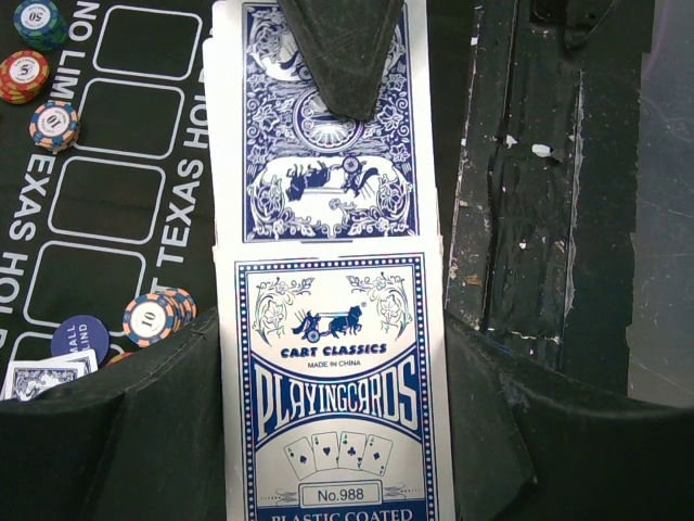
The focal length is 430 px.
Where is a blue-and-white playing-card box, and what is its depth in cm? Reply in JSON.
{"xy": [336, 398], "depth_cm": 11.7}
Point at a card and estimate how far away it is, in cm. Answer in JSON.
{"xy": [326, 445], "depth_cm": 11.5}
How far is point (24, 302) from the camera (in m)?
0.35
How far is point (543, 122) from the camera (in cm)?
38.8
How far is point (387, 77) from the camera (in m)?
0.13
